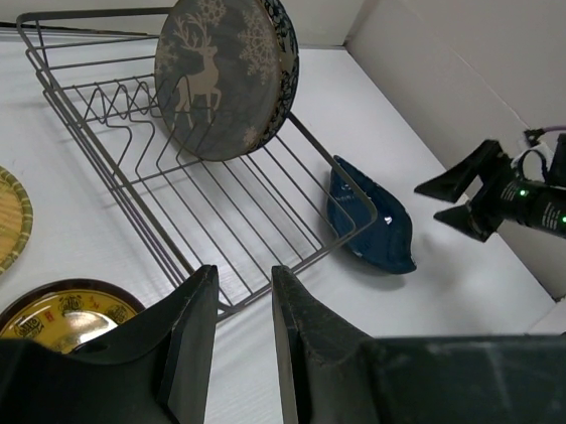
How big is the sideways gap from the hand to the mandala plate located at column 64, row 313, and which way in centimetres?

left by 18.1

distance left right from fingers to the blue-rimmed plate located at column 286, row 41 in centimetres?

right by 3.7

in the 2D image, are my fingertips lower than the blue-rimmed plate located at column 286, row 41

yes

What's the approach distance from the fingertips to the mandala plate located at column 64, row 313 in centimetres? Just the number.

9.3

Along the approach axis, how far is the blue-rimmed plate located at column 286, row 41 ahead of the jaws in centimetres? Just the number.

33.3

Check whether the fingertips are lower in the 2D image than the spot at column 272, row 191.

yes

